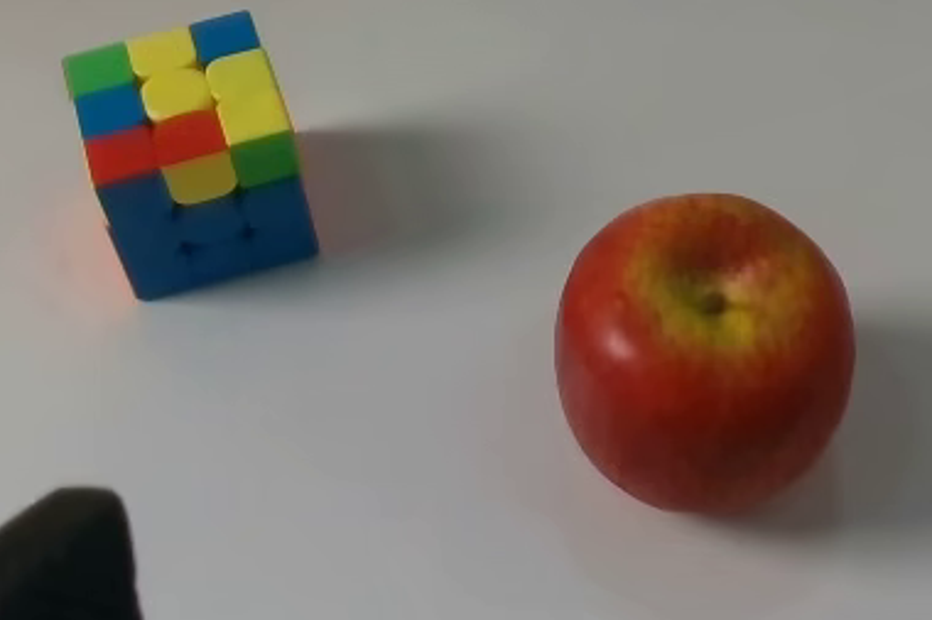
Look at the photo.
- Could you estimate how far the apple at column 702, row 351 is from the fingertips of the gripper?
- Close to 23.1 cm.
